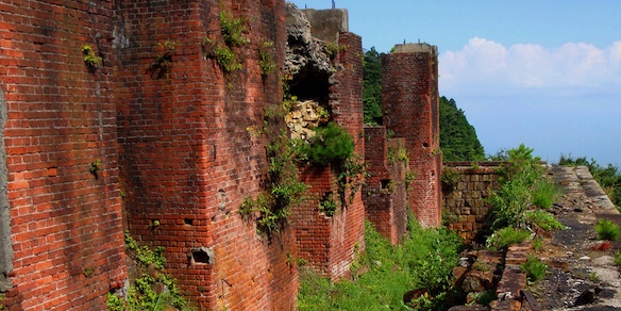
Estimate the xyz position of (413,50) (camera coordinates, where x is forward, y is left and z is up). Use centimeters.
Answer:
(1854, -275, 281)

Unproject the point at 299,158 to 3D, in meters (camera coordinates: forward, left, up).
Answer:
(11.67, 0.18, -0.05)

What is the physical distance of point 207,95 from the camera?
7.89 metres

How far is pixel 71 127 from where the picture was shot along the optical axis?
5464mm

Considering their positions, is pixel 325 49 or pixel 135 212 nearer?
pixel 135 212

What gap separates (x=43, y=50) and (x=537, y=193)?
35.6ft

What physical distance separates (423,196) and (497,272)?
9.77 m

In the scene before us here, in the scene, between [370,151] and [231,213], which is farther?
[370,151]

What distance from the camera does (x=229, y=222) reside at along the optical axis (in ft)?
27.5

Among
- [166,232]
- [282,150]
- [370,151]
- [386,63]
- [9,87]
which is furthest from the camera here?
[386,63]

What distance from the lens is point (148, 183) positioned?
8039 millimetres

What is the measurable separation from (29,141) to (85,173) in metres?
0.62

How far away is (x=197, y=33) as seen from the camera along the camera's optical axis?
7794 millimetres

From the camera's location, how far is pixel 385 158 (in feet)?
51.2

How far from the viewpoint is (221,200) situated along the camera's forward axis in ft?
27.0

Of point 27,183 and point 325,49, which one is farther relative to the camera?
point 325,49

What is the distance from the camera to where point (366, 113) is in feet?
95.1

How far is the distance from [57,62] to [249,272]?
13.8 feet

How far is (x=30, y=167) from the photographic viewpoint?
502cm

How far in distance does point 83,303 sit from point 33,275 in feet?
1.92

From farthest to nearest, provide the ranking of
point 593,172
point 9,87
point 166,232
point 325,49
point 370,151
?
point 593,172, point 370,151, point 325,49, point 166,232, point 9,87

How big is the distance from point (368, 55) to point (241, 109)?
2887 cm

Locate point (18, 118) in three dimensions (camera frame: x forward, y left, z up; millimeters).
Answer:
(4953, 2012, 250)
